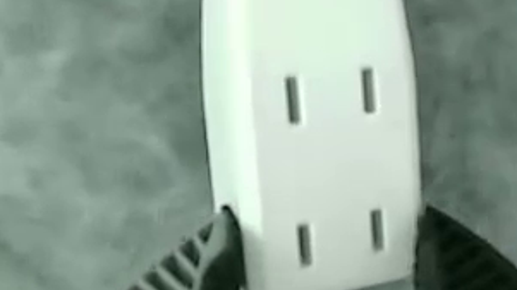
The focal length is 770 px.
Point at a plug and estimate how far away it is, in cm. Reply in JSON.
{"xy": [306, 43], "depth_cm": 11.0}
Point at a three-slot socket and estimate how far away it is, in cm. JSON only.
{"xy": [294, 100], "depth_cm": 11.0}
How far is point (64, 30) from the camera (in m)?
0.122
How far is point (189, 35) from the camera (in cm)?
12.6
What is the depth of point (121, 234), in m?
0.127
